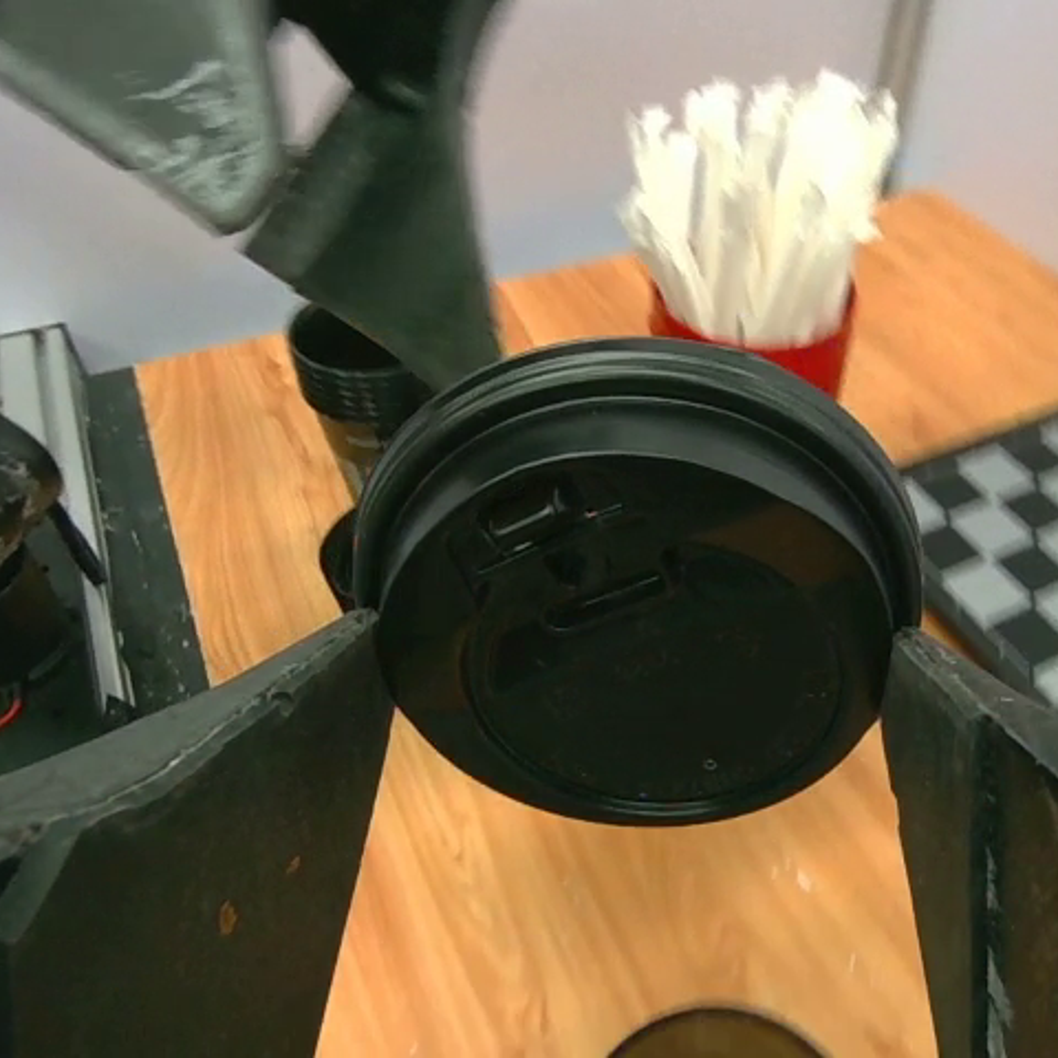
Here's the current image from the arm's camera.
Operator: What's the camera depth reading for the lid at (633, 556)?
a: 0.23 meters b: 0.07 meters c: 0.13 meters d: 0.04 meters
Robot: c
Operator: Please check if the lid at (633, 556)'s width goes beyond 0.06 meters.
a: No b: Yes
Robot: b
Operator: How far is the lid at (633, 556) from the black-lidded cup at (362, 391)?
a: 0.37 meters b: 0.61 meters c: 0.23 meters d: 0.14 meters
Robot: a
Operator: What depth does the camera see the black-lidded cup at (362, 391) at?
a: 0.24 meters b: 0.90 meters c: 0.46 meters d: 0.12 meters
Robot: c
